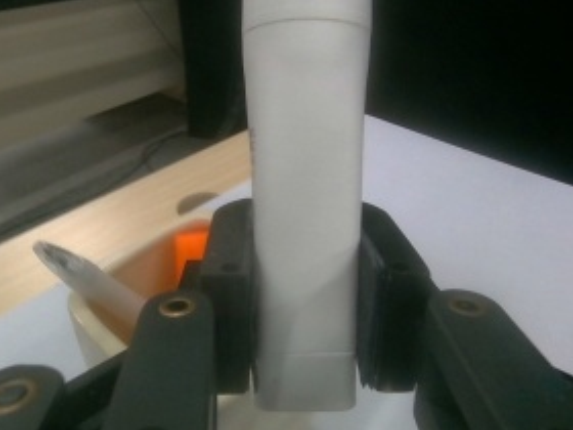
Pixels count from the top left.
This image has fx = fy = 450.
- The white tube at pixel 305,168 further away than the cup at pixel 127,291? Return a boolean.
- False
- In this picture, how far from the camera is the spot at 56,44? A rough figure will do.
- Roughly 1352 mm.
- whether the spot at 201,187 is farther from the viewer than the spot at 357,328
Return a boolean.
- True
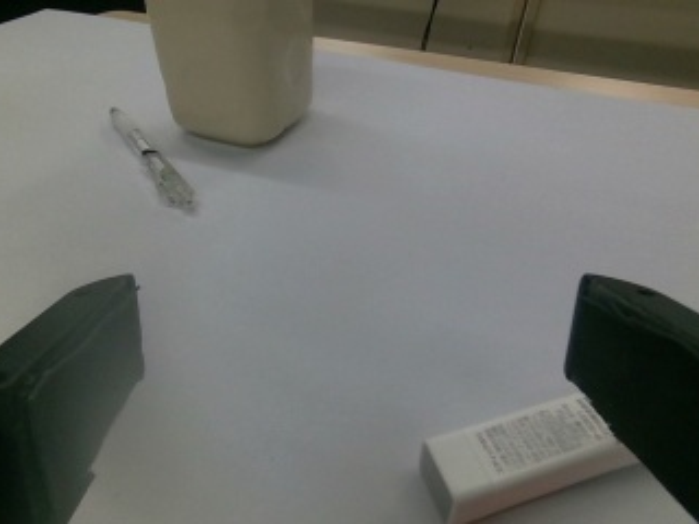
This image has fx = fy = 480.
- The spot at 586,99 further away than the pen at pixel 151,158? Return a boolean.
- True
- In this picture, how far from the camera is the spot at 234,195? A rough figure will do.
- Roughly 263 mm.
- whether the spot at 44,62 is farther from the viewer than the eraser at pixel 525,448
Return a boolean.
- True
